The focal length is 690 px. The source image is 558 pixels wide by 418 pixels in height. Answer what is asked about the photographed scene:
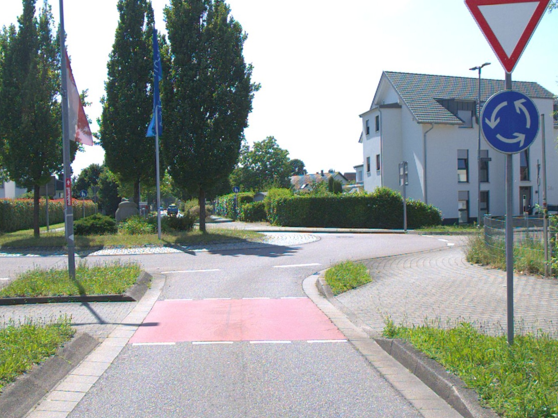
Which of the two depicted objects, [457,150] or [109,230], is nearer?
[109,230]

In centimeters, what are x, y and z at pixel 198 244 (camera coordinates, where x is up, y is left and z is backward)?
(-125, 298, -2529)

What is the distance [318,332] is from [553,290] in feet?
15.1

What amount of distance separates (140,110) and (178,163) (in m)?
6.69

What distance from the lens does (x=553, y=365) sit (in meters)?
5.69

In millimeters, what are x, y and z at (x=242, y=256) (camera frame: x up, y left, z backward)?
(-1377, 1126, -21253)

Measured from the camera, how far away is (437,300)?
11291 millimetres

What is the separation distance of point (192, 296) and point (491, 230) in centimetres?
787

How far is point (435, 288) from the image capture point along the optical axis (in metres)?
12.6

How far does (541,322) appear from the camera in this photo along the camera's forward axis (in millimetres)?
8800

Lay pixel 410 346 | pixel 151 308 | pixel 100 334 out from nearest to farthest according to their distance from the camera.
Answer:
pixel 410 346
pixel 100 334
pixel 151 308

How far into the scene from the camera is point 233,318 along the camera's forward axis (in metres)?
10.2

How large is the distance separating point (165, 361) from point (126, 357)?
0.53 m

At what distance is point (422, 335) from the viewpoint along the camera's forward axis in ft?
24.5

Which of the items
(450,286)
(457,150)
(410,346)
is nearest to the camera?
(410,346)

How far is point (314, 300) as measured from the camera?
1219cm

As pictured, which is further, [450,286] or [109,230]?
[109,230]

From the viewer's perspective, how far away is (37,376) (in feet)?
19.6

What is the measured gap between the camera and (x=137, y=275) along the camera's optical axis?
15008mm

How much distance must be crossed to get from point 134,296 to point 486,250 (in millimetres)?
8712

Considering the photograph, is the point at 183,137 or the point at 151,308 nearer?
the point at 151,308

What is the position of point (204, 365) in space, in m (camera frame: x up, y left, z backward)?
(-1.52, 0.76, -6.99)

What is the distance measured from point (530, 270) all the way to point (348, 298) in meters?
4.20
